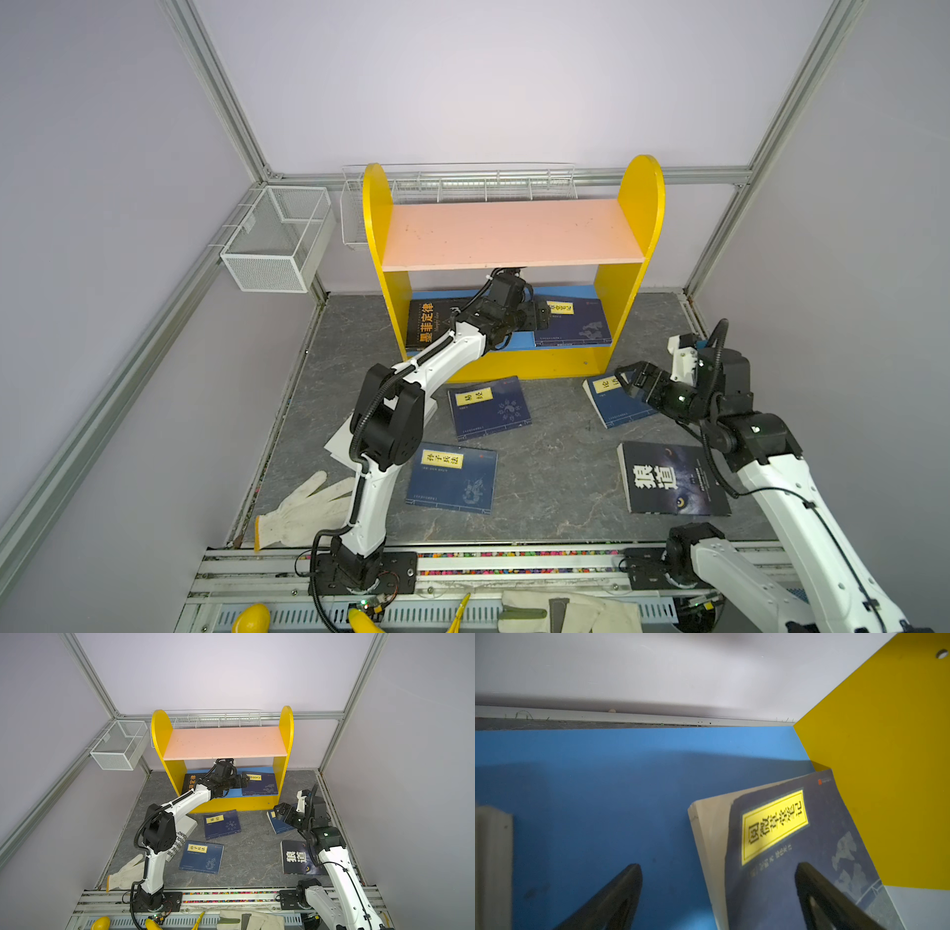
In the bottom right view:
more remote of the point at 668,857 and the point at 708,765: point at 708,765
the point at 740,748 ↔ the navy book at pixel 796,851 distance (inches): 4
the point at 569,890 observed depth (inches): 4
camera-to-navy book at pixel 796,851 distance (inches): 5
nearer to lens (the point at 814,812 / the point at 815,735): point at 814,812
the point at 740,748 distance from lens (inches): 7
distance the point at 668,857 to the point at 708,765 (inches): 3
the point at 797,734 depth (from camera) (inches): 9
